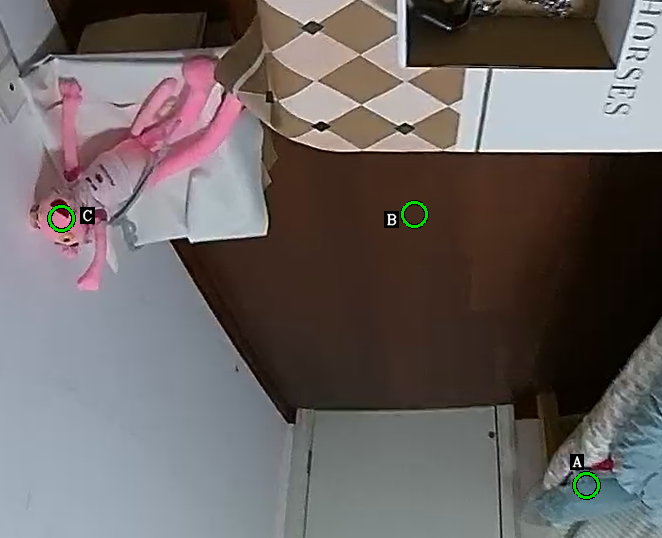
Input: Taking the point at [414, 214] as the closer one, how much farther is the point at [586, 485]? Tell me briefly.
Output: 1 foot.
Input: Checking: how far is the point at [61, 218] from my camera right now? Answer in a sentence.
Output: I'd estimate 3 feet.
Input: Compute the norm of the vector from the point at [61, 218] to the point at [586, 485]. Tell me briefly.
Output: 6 feet or so.
